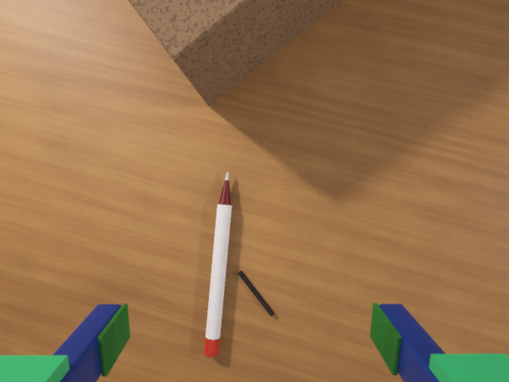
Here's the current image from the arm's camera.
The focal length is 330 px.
Before grasping the pen at pixel (x=218, y=272), does the gripper need to go left? Write 1 for yes and 0 for no.
1
In the robot's wrist image, does the tool tip move up or down to aim at the surface at (x=64, y=46)?
up
how far the driver bit at pixel (x=256, y=293) from gripper fingers
In centimeters, please.
8.6 centimetres
Sideways, where's the surface at (x=64, y=46) compared to the fingertips (centimeters)?
left: 12.4 centimetres
How far do you have to raise or lower the gripper, in its own frame, to point straight at the surface at (x=324, y=84) (centimeters)?
up: 9.6 centimetres
What is the depth gap between the gripper fingertips and the pen at pixel (x=218, y=272), along the approach direction only (centimeters)?
7.9 centimetres
